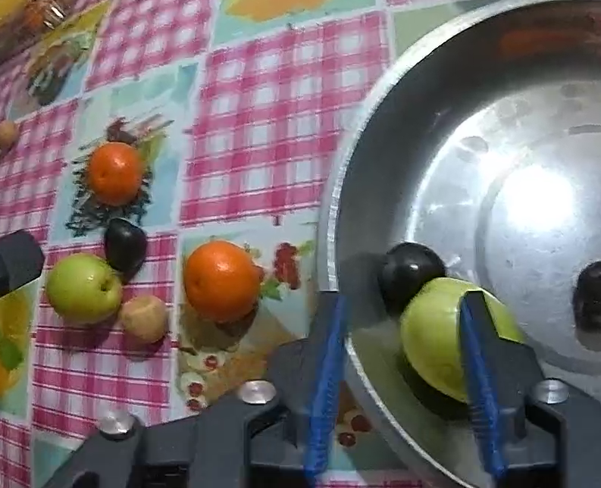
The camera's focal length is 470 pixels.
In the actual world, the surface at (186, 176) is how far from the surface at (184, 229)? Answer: 3.3 centimeters
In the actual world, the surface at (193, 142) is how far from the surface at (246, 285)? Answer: 11.0 centimeters
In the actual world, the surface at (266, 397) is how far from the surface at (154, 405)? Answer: 17.3 centimeters
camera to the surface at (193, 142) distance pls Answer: 27.0 centimeters
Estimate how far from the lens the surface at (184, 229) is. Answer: 25.3 centimeters
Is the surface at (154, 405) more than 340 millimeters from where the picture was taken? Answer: No
